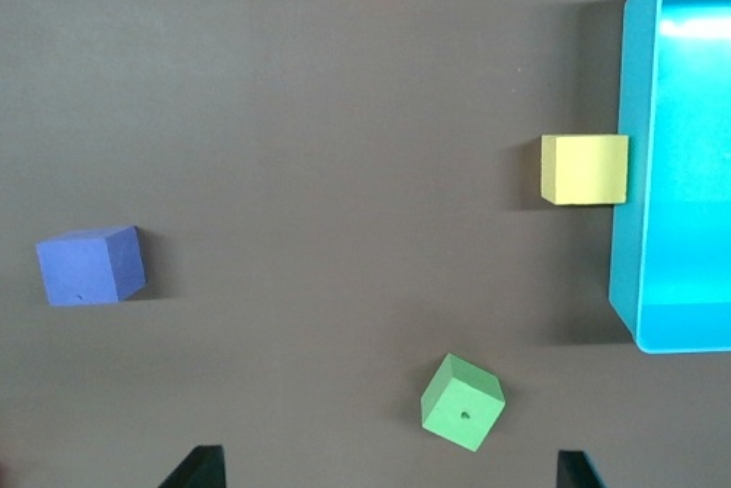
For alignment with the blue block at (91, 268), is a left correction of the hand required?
Yes
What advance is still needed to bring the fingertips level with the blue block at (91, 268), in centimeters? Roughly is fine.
Roughly 34 cm
